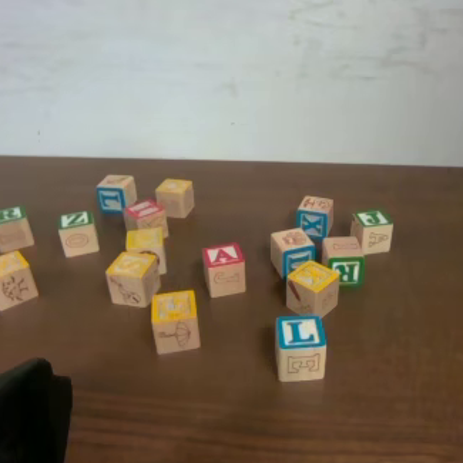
Prompt: Test: the cube width greater than 1.8 in? Return a boolean.
Response: False

